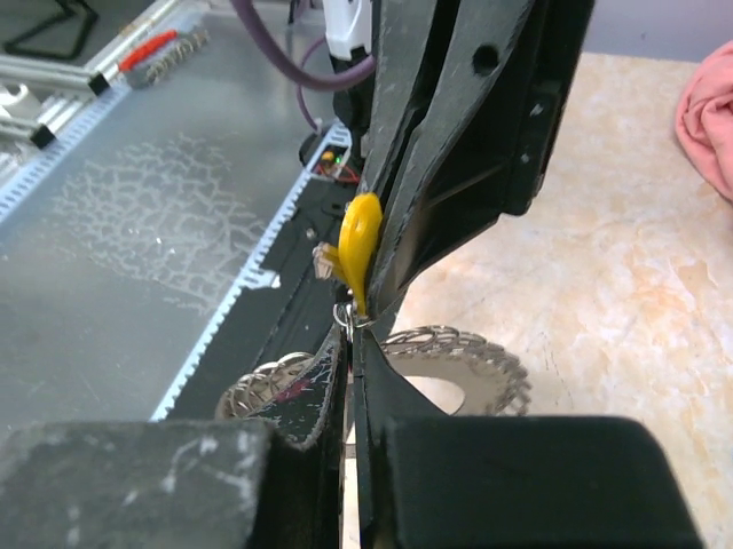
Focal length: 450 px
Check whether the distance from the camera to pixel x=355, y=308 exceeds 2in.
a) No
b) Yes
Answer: b)
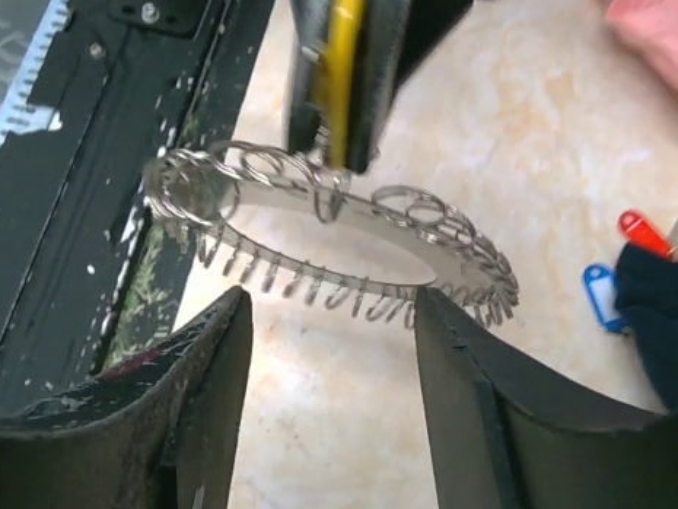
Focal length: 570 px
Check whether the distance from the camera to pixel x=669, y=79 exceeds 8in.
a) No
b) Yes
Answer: b)
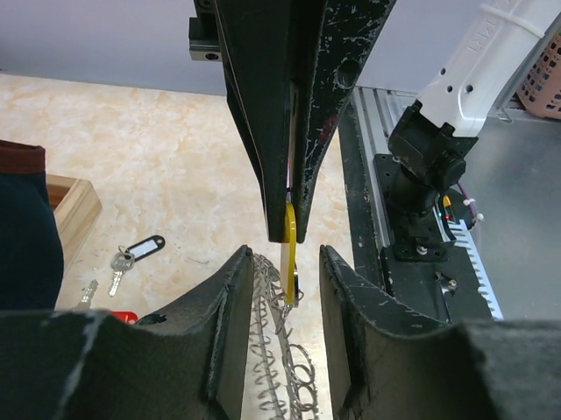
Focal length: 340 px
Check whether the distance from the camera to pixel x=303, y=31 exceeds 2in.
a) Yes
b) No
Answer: a)
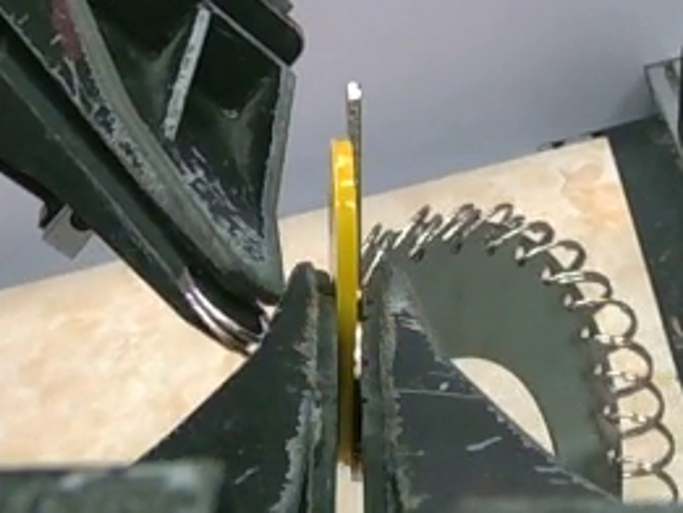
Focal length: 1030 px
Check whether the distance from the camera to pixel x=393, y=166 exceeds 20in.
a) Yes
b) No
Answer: a)
